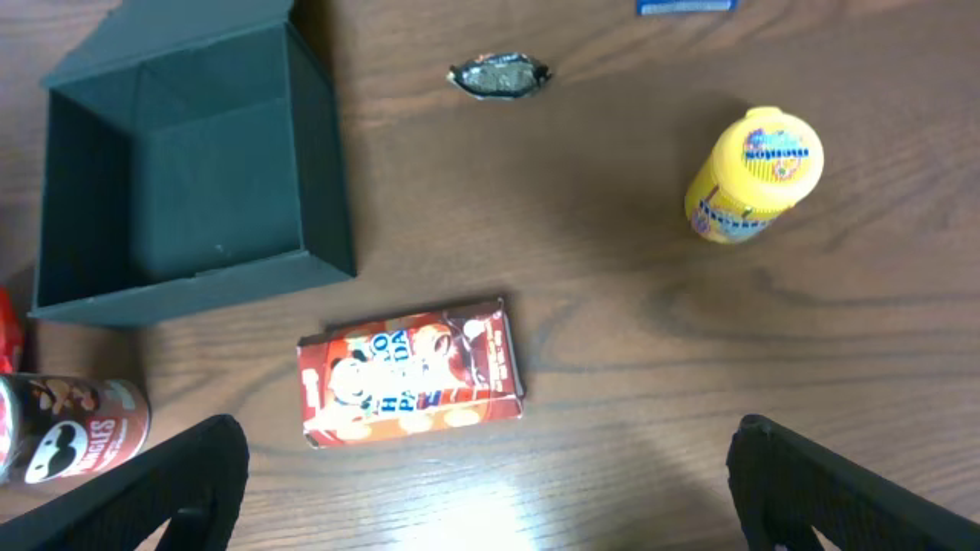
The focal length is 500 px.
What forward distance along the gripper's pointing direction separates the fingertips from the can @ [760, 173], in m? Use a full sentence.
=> Along the tool axis, the can @ [760, 173] sits beyond the tool tip by 0.20 m.
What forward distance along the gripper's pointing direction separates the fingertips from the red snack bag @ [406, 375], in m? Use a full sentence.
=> Along the tool axis, the red snack bag @ [406, 375] sits beyond the tool tip by 0.19 m.
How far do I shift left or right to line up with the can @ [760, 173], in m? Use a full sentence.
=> The left/right gap between the gripper fingers and the can @ [760, 173] measures 0.15 m right.
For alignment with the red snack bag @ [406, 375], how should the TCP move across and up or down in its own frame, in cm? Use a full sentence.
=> In the gripper frame, pointing the fingers straight at the red snack bag @ [406, 375] calls for a shift of 5 cm left and 12 cm down.
